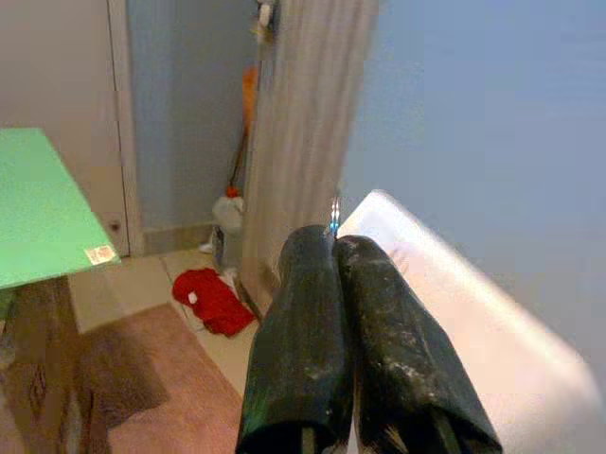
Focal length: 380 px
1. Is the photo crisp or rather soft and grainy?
It is rather soft and grainy, with little fine detail.
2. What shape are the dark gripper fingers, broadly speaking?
They are long and rounded, narrowing toward their tips.
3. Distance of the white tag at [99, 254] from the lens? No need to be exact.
about 414 mm
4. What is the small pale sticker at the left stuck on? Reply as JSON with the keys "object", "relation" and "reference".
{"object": "small pale sticker", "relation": "on", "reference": "green tabletop"}
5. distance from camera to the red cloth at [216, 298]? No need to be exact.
about 1069 mm
